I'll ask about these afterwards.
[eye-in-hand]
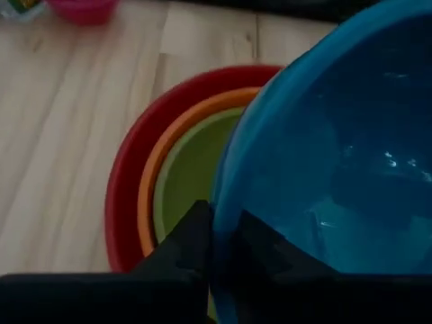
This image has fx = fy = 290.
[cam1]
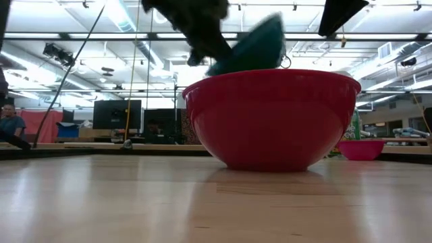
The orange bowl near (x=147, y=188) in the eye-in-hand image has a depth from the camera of 0.213m.
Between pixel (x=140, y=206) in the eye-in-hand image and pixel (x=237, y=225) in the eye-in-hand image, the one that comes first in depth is pixel (x=237, y=225) in the eye-in-hand image.
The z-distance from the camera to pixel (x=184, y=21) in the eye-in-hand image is 0.445m.
